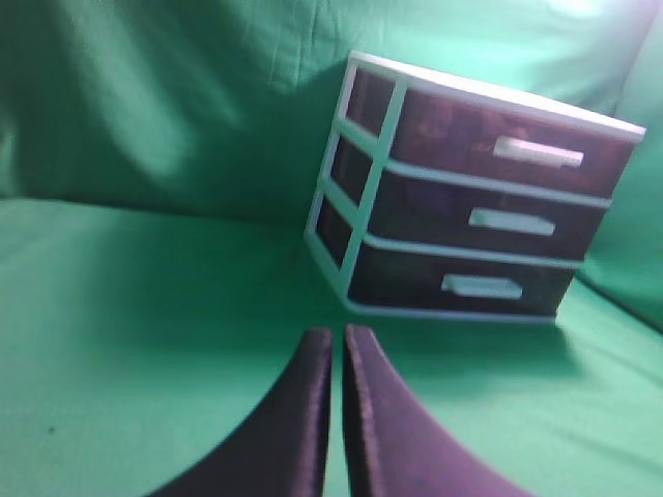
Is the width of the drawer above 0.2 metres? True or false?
false
